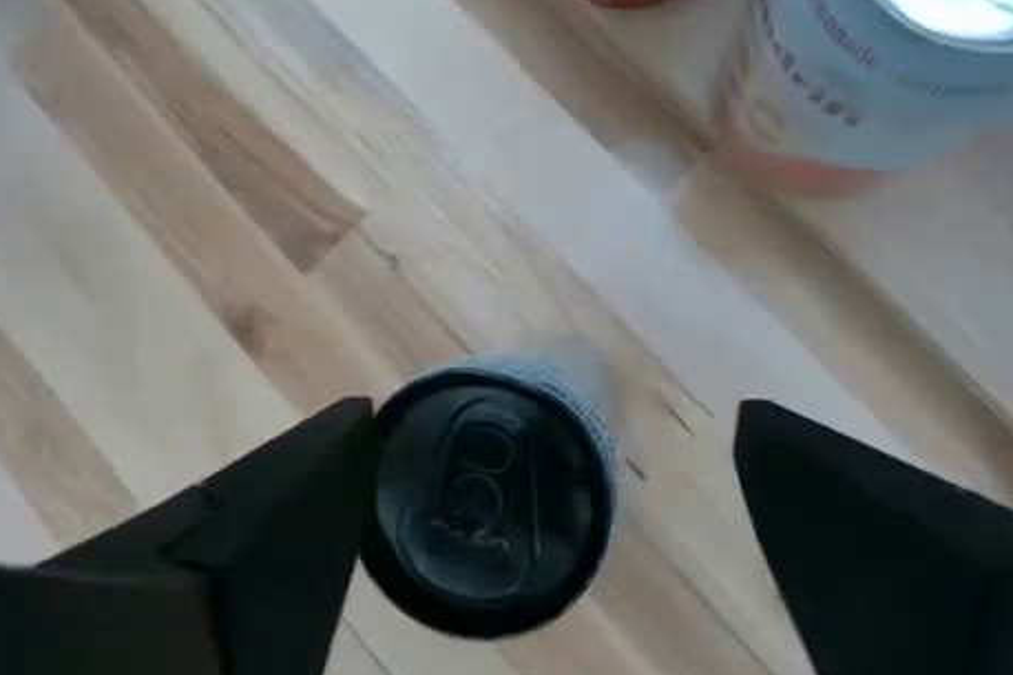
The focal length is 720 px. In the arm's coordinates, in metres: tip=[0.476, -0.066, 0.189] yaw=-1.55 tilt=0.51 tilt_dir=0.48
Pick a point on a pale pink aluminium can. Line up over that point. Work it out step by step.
Pale pink aluminium can: at (930, 5)
Spot straight below the gripper: (584, 417)
Offset right in the image ≈ 0.059 m
Offset up in the image ≈ 0.069 m
Image right, in the arm's axes = (cos(yaw), sin(yaw)) = (cos(-1.55), sin(-1.55)) = (0.021, -1.000)
Image up, in the arm's axes = (-sin(yaw), cos(yaw)) = (1.000, 0.021)
Move = offset right × image right + offset up × image up = 0.059 × (0.021, -1.000) + 0.069 × (1.000, 0.021) = (0.070, -0.058) m
New position = tip + move = (0.476, -0.066) + (0.070, -0.058) = (0.546, -0.124) m
Length of the move = √(0.070² + (-0.058)²) = 0.091 m
Already lined up (within 0.02 m)? 0.091 ≥ 0.02, so no
